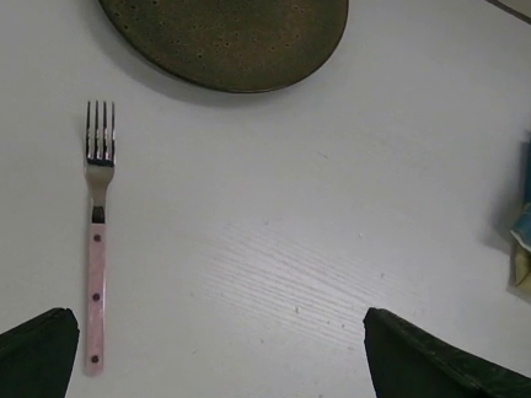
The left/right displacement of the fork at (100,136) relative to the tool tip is 10.7 cm to the left.
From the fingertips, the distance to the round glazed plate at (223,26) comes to 37.2 cm.
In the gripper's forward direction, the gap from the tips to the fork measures 24.9 cm.
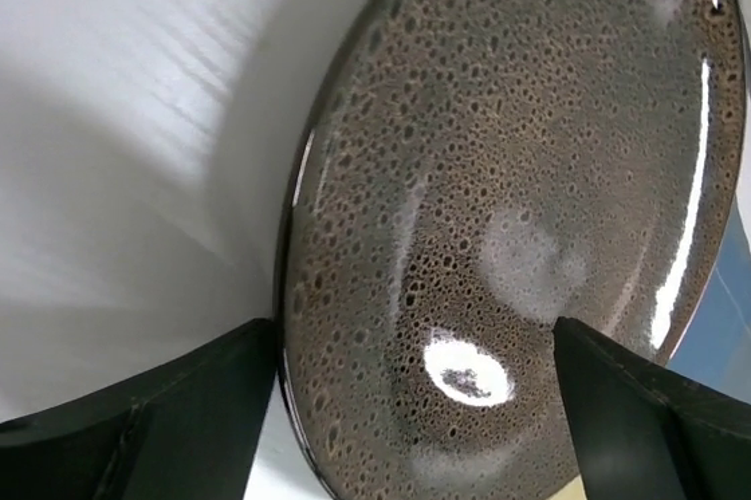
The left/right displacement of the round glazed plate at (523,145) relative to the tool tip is 3.7 cm to the right.
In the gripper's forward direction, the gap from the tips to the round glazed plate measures 6.4 cm.
